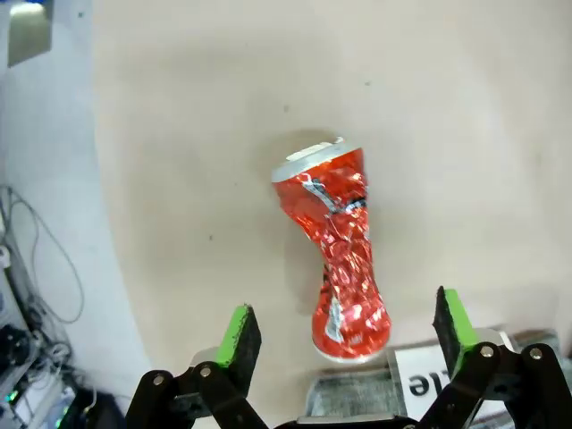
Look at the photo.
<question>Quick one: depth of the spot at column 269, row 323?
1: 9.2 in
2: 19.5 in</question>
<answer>1</answer>
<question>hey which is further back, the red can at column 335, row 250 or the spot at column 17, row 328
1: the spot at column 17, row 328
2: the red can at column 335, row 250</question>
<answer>1</answer>
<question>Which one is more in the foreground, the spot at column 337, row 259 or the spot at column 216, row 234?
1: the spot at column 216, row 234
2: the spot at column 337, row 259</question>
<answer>2</answer>
